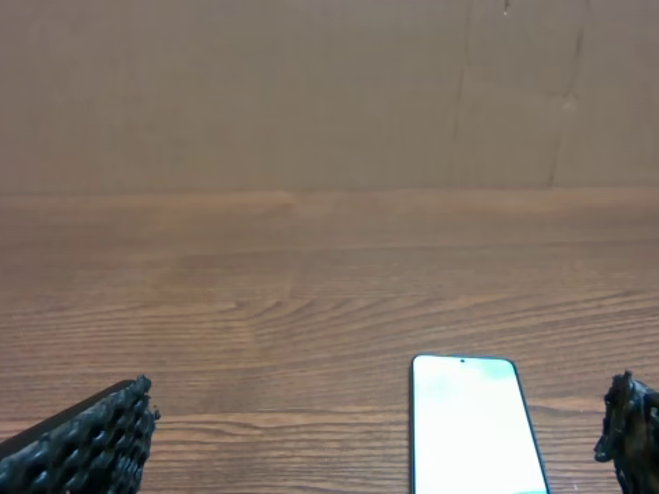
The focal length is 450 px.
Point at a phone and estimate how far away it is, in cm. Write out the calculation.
Location: (475, 454)
Opposite edges: (411, 424), (530, 424)
Size in pixels = 530 - 411 = 119 px
True size: about 7.6 cm
Distance from the camera = focal length * true size / size in pixels = 450 * 7.6 / 119 = 28.7 cm
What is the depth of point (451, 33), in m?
0.538
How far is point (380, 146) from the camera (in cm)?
60.1
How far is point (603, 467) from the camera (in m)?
0.263
